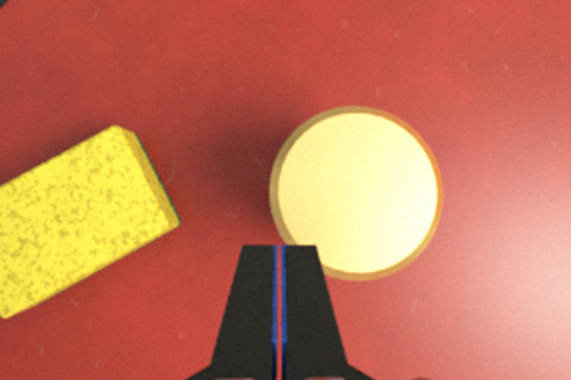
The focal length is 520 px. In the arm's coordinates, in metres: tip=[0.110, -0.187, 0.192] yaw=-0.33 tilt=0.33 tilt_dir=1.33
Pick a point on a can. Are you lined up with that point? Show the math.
Can: pixel (356, 192)
Going straight down, the gripper lands at: (288, 234)
Offset right in the picture ~ 0.030 m
Offset up in the picture ~ 0.025 m
Picture right, in the arm's axes = (cos(yaw), sin(yaw)) = (cos(-0.33), sin(-0.33)) = (0.946, -0.324)
Picture up, in the arm's axes = (-sin(yaw), cos(yaw)) = (0.324, 0.946)
Move = offset right * picture right + offset up * picture up = 0.030 * (0.946, -0.324) + 0.025 * (0.324, 0.946) = (0.036, 0.014) m
Target = tip + move = (0.110, -0.187) + (0.036, 0.014) = (0.146, -0.173) m
Distance to move = sqrt(0.036**2 + 0.014**2) = 0.039 m
Lined up (within 0.02 m)? 0.039 >= 0.02, so no
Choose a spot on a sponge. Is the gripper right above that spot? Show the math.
Sponge: pixel (67, 219)
Going straight down, the gripper lands at: (288, 234)
Offset right in the picture ~ -0.122 m
Offset up in the picture ~ 0.011 m
Picture right, in the arm's axes = (cos(yaw), sin(yaw)) = (cos(-0.33), sin(-0.33)) = (0.946, -0.324)
Picture up, in the arm's axes = (-sin(yaw), cos(yaw)) = (0.324, 0.946)
Move = offset right * picture right + offset up * picture up = -0.122 * (0.946, -0.324) + 0.011 * (0.324, 0.946) = (-0.112, 0.050) m
Target = tip + move = (0.110, -0.187) + (-0.112, 0.050) = (-0.002, -0.137) m
Distance to move = sqrt((-0.112)**2 + 0.050**2) = 0.123 m
Lined up (within 0.02 m)? 0.123 >= 0.02, so no
